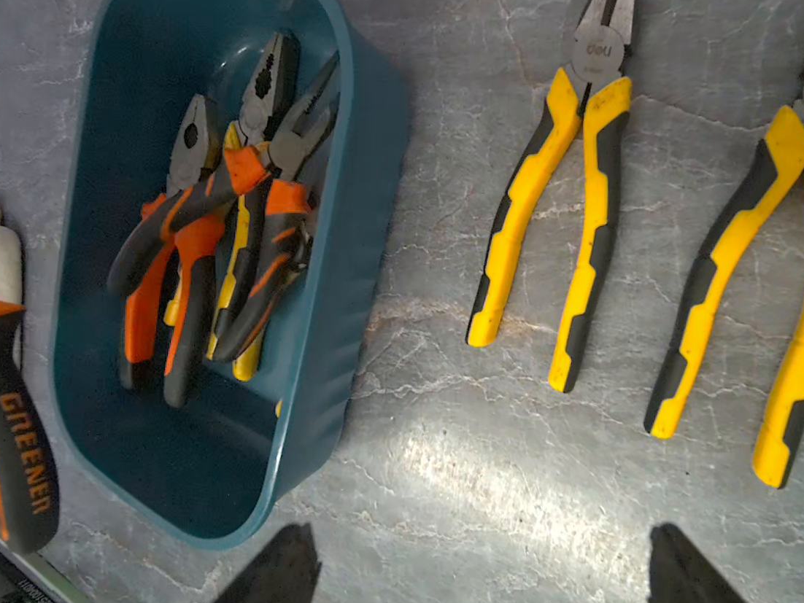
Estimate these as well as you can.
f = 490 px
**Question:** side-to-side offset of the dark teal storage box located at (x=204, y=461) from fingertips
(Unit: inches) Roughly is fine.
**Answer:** left: 6 inches

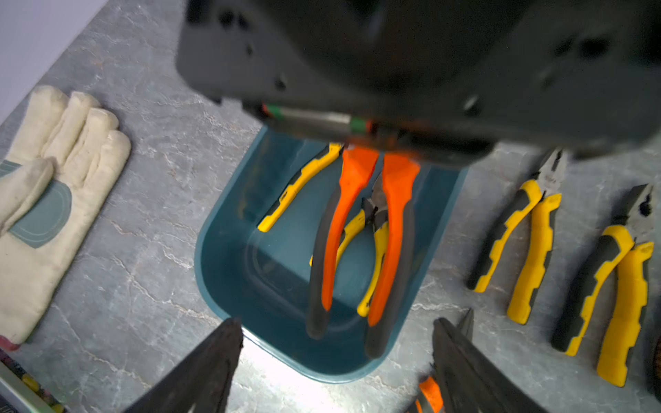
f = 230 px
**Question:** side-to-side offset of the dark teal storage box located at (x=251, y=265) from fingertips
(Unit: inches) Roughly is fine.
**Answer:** left: 3 inches

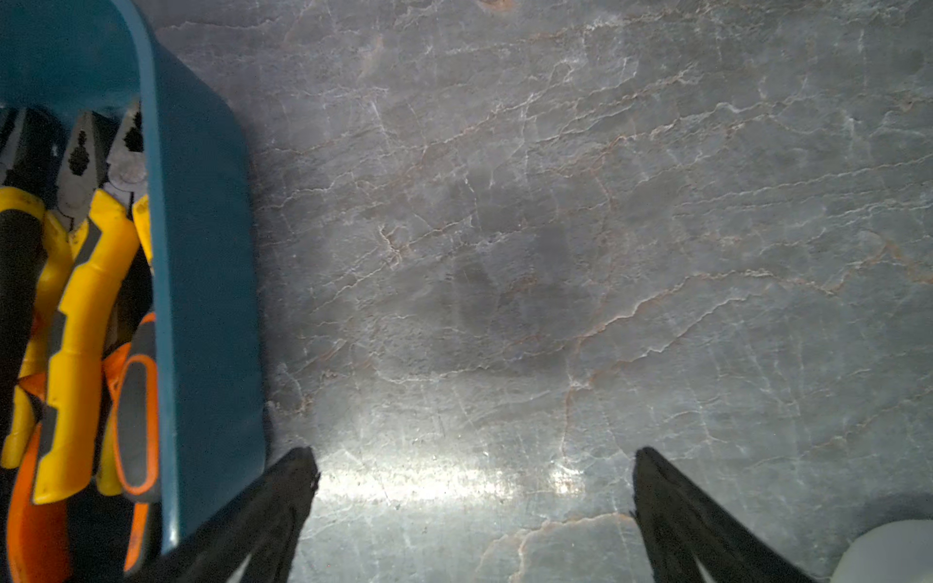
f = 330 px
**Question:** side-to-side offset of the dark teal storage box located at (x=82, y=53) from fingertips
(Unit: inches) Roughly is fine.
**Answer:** left: 7 inches

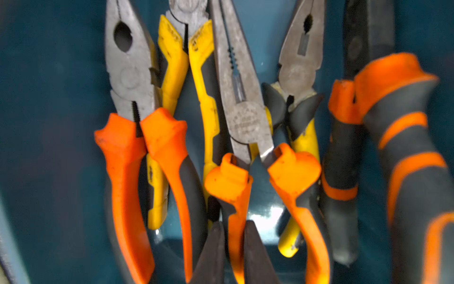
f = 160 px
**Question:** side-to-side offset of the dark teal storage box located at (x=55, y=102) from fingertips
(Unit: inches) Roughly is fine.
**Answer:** left: 3 inches

